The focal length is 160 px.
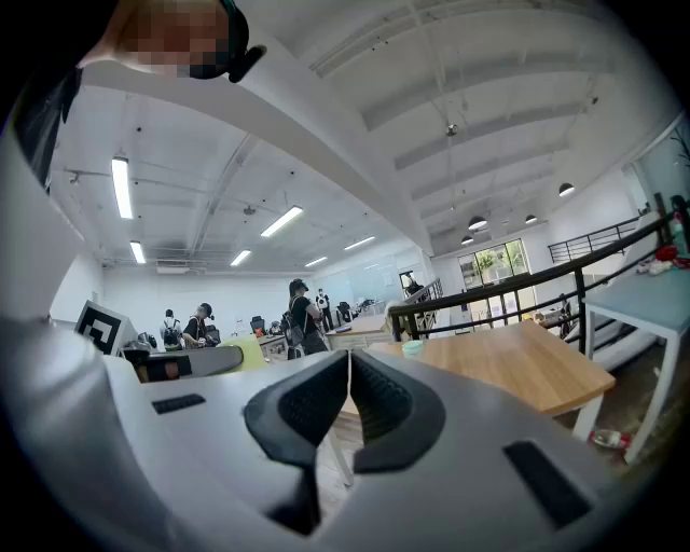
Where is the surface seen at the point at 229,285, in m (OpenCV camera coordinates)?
(-4.202, 0.447, 4.883)

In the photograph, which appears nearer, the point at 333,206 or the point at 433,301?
the point at 433,301

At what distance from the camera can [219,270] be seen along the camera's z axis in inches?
185.19

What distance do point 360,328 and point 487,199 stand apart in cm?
565.8

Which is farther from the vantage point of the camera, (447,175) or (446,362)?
(447,175)

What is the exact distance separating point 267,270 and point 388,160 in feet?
18.083

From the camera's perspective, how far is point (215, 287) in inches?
177.05

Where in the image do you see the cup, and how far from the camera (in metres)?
[412, 348], 0.613 metres

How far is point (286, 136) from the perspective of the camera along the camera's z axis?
74.6 cm

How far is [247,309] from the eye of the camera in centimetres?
516.4

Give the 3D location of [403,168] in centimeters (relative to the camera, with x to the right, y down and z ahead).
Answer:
(110.0, -214.0, 295.0)

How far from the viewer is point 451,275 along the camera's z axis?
18.680 feet

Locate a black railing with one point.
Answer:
(519, 286)

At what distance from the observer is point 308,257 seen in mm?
6723

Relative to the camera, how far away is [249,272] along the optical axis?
5443 mm

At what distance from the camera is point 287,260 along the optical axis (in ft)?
21.280

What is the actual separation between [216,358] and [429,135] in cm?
368.8

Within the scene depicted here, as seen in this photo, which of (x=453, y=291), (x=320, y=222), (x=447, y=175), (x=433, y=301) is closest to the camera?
(x=433, y=301)

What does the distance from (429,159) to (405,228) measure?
1629 millimetres
